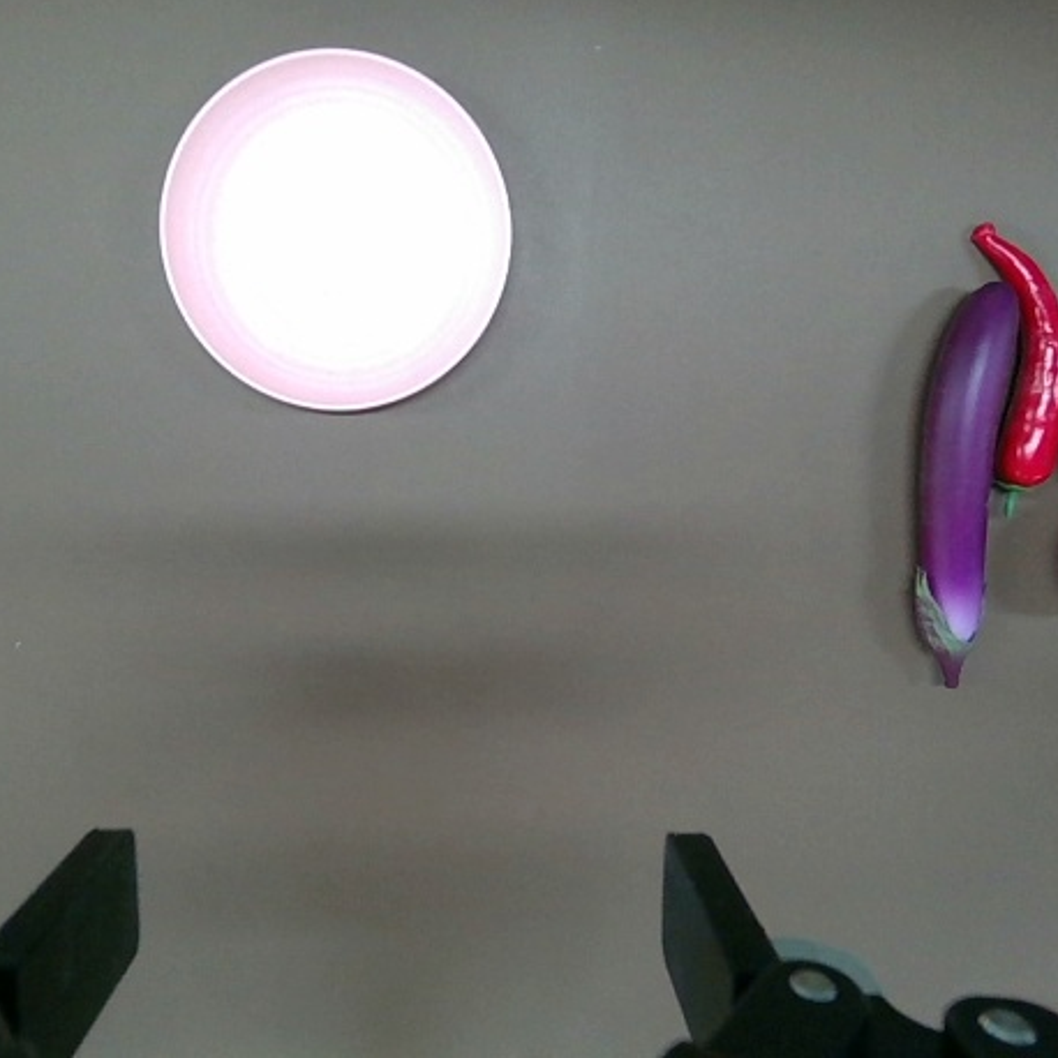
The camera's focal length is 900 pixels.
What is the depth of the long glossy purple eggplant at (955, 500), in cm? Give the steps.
Real size ≈ 22.9 cm
Opposite edges: (935, 657), (984, 286)
Size in pixels = √((984 - 935)² + (657 - 286)²) = 374 px
Distance from the camera = focal length · real size / size in pixels = 900 · 22.9 / 374 = 55.1 cm
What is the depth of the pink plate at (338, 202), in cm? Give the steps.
Real size ≈ 19.8 cm
Opposite edges: (209, 102), (463, 357)
Size in pixels = √((463 - 209)² + (357 - 102)²) = 360 px
Distance from the camera = focal length · real size / size in pixels = 900 · 19.8 / 360 = 49.5 cm
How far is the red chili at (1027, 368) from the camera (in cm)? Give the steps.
Real size ≈ 14.4 cm
Opposite edges: (1014, 245), (1041, 484)
Size in pixels = √((1041 - 1014)² + (484 - 245)²) = 241 px
Distance from the camera = focal length · real size / size in pixels = 900 · 14.4 / 241 = 53.8 cm
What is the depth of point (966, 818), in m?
0.60
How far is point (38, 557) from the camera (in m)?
0.55
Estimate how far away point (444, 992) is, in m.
0.61
